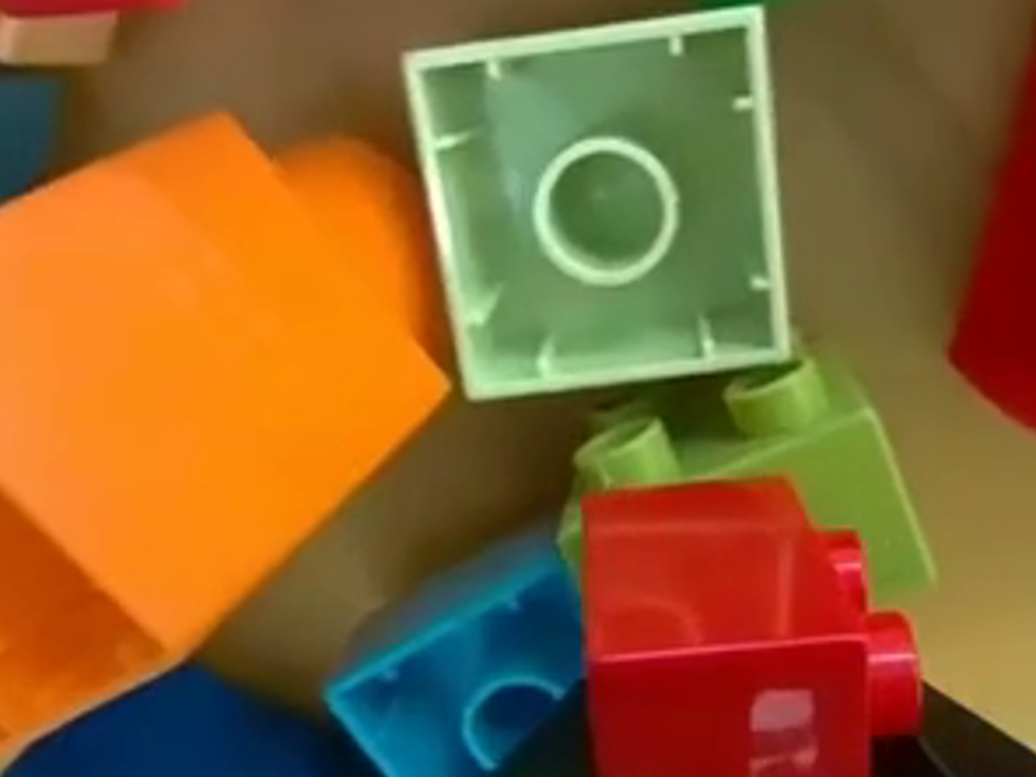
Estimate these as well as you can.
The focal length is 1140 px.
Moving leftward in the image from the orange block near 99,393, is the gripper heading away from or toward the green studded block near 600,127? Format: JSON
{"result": "away from"}
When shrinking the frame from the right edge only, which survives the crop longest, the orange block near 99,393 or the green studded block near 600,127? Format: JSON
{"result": "the orange block"}
